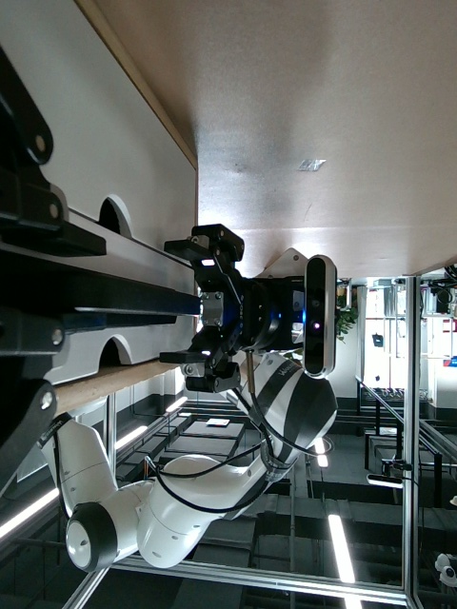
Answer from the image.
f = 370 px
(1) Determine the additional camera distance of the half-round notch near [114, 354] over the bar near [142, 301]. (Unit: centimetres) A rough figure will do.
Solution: 5
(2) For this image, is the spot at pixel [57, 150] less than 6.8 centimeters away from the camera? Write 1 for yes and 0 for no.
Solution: 0
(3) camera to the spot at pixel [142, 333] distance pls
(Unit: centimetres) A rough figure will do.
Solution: 25
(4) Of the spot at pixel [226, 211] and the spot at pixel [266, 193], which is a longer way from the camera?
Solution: spot at pixel [226, 211]
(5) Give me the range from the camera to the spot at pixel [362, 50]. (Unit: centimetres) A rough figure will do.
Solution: 22
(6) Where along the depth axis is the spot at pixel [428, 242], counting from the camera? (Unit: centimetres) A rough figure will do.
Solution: 77
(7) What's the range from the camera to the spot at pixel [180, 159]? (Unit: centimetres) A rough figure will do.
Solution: 33
